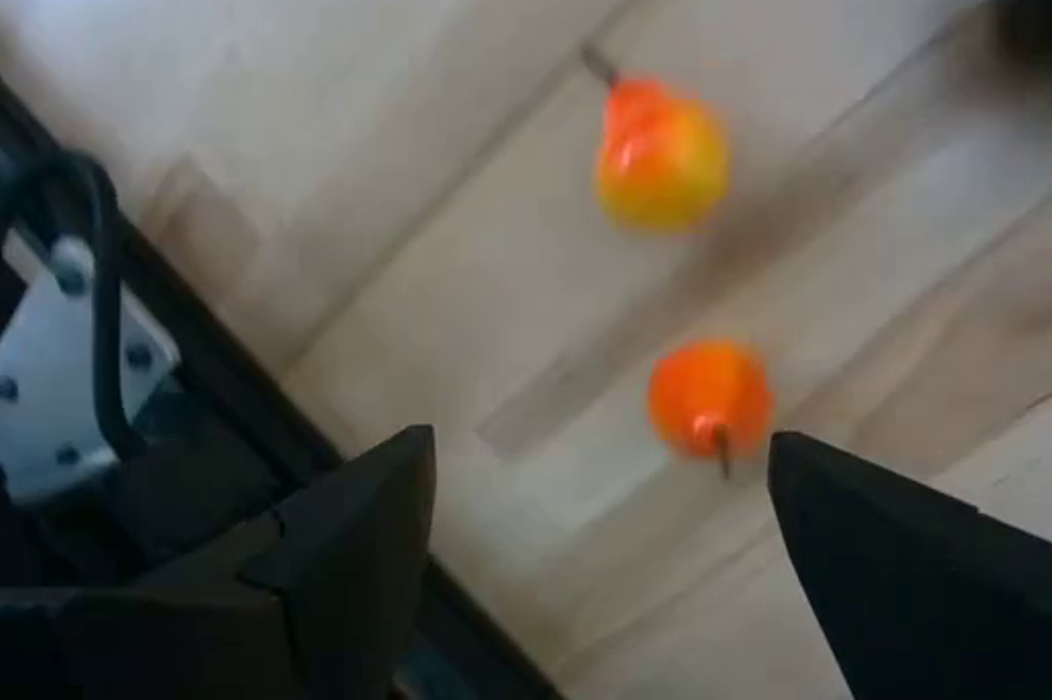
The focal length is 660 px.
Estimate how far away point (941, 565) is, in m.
0.067
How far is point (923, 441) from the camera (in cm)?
16.8
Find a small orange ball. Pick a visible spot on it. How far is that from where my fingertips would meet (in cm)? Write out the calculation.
Where the fingertips would meet: pixel (604, 455), depth ≈ 11.0 cm
Small orange ball: pixel (709, 400), depth ≈ 15.5 cm
Ahead = object depth − fingertip depth = 15.5 − 11.0 = 4.5 cm
Right of the fingertips ≈ 2.9 cm
Down from the fingertips ≈ -0.5 cm
Distance = √(ahead² + right² + down²) = √(4.5² + 2.9² + (-0.5)²) = 5.4 cm
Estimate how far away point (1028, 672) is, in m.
0.057
